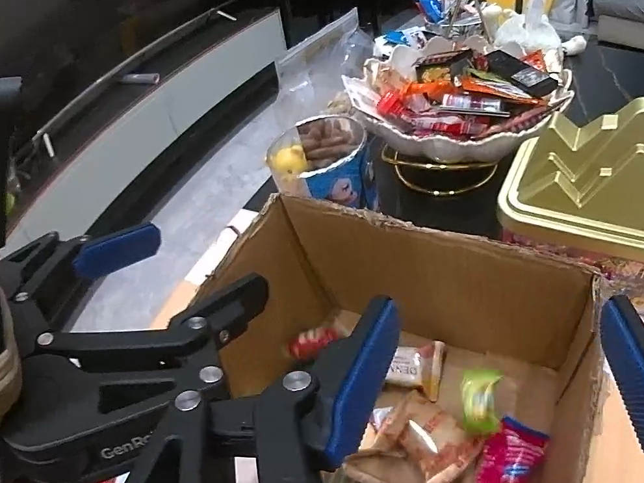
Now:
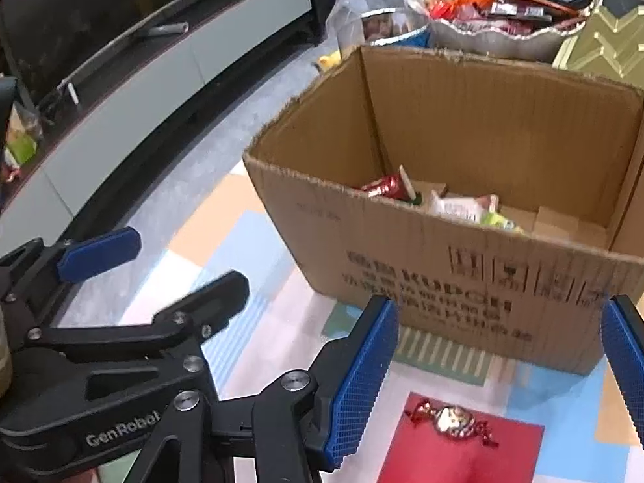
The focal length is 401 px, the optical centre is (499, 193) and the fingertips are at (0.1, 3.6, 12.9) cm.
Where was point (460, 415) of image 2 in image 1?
out of view
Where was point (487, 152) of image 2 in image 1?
[428, 302]
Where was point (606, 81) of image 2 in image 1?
[547, 258]
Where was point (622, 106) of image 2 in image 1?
[566, 282]
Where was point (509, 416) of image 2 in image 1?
out of view
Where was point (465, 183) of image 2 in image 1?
[410, 323]
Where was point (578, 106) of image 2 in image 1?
[517, 277]
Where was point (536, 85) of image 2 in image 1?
[468, 256]
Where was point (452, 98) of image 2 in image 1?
[382, 256]
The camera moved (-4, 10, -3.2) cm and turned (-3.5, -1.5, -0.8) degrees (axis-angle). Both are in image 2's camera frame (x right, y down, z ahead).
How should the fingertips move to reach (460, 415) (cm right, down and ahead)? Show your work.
Match in image 1: out of view, so can't triangulate
Estimated depth ≈ 22.9 cm
Right of the camera ≈ -2.5 cm
Down from the camera ≈ 14.3 cm
Offset = (right, down, depth) - fingertips = (-2.5, 14.3, 22.9) - (0.1, 3.6, 12.9) = (-2.6, 10.7, 10.0) cm
If I closed now, would that point be between the fingertips? no
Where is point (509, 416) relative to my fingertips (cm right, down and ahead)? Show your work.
Match in image 1: out of view, so can't triangulate
Estimated depth ≈ 24.3 cm
Right of the camera ≈ 0.6 cm
Down from the camera ≈ 15.2 cm
Offset = (right, down, depth) - fingertips = (0.6, 15.2, 24.3) - (0.1, 3.6, 12.9) = (0.5, 11.6, 11.4) cm
If I closed now, would that point be between the fingertips? no
